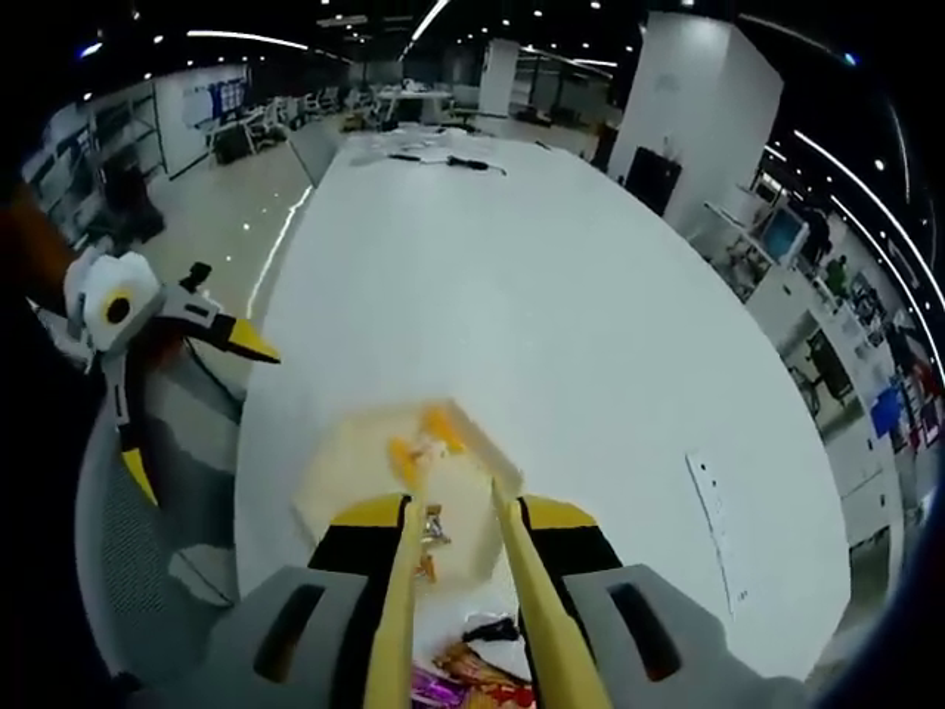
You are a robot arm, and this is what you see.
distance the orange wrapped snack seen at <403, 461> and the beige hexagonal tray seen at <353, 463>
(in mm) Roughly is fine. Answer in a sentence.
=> My estimate is 57 mm.
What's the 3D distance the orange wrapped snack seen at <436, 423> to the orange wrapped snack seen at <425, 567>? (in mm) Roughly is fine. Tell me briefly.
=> Around 152 mm.
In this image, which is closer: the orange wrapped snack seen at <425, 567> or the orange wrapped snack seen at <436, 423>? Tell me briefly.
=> The orange wrapped snack seen at <425, 567>.
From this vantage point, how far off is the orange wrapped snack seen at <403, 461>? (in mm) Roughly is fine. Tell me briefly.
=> Maybe 295 mm.
